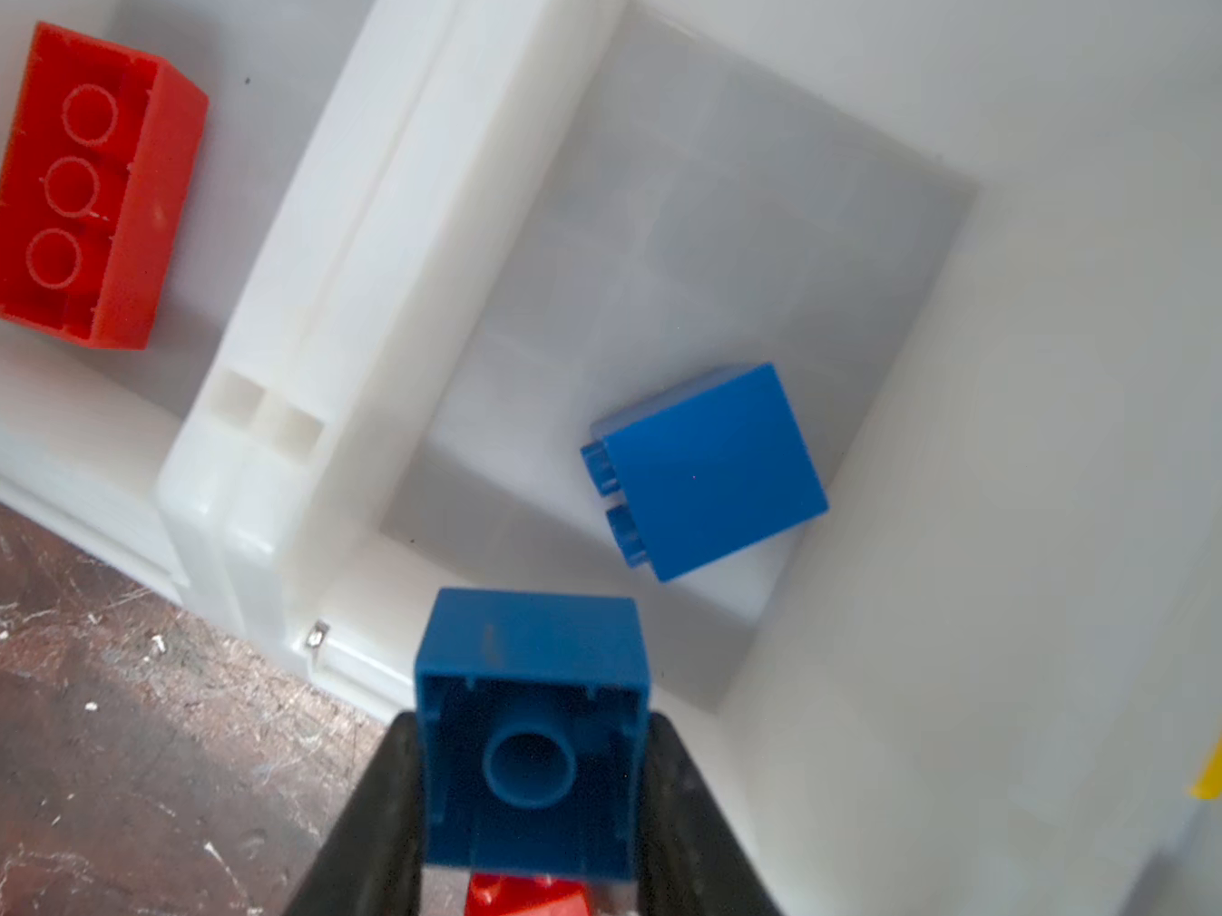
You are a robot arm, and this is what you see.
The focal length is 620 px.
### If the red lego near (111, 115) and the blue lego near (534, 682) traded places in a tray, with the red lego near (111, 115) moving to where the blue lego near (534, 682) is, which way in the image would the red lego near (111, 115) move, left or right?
Right.

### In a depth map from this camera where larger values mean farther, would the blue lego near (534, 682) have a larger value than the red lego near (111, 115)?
No.

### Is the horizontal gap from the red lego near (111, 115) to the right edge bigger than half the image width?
Yes.

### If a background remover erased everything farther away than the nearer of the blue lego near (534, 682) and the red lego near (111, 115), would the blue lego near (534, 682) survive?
Yes.

